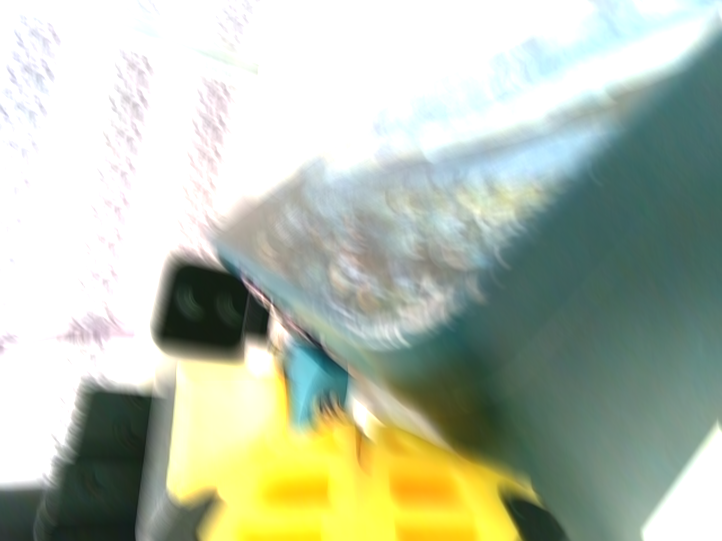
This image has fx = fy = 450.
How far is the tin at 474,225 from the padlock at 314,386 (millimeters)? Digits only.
60
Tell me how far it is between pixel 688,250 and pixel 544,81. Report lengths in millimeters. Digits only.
49
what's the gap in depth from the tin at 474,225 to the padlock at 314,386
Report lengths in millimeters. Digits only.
38
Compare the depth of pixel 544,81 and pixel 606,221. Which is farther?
pixel 544,81
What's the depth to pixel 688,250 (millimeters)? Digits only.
89
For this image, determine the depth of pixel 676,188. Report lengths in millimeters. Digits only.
81
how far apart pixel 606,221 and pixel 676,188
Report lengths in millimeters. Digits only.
21
